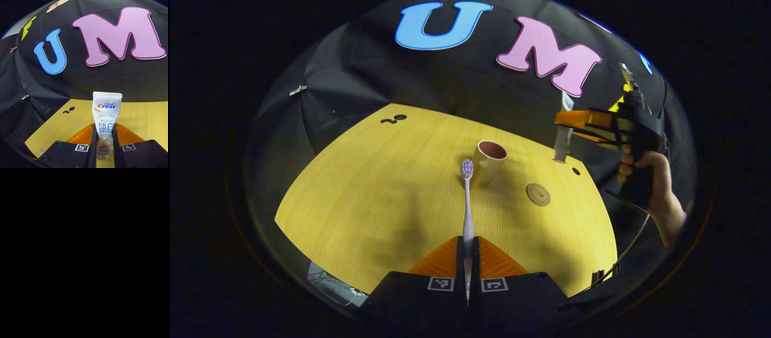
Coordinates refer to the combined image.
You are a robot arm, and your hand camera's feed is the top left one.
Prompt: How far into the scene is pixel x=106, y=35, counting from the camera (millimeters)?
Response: 265 mm

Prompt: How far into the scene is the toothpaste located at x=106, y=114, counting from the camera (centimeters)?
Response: 11 cm

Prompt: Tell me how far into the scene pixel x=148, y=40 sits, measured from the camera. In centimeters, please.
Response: 19 cm

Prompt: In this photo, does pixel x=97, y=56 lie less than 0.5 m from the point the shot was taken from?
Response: yes

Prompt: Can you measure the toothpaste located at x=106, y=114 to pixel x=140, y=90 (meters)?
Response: 0.38 m

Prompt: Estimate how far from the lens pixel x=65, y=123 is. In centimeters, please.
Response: 49 cm

